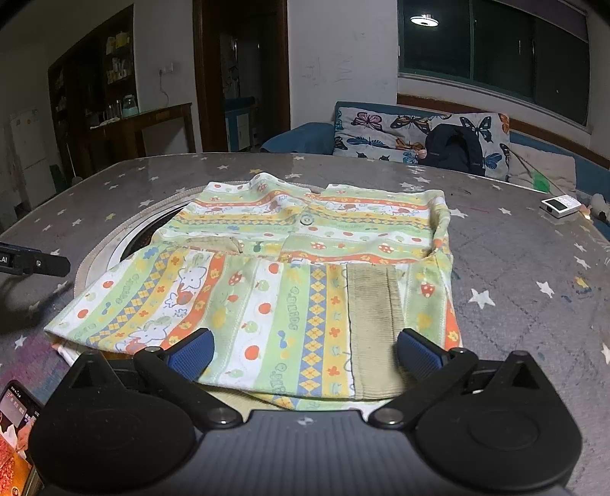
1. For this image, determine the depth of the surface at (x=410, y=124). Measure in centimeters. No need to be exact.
About 147 cm.
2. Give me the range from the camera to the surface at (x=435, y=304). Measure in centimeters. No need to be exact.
About 16 cm.
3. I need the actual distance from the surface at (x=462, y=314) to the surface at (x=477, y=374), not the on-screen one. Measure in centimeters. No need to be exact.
About 12 cm.
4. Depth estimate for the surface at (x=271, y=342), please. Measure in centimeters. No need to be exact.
About 15 cm.
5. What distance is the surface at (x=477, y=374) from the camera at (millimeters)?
About 71 mm.
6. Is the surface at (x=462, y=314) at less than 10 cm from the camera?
No.
